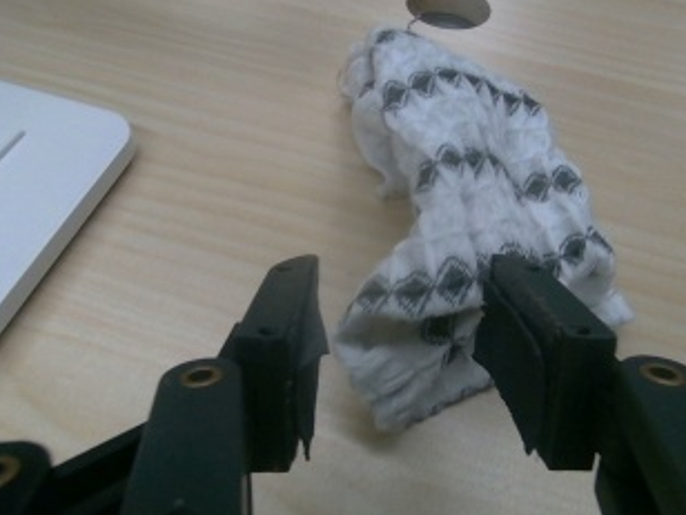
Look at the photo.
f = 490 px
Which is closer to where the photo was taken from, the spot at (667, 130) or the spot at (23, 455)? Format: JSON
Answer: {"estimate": "spot at (23, 455)"}
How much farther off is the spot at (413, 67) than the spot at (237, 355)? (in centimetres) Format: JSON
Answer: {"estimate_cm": 8.9}
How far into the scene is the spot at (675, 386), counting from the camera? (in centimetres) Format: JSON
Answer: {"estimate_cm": 6.4}
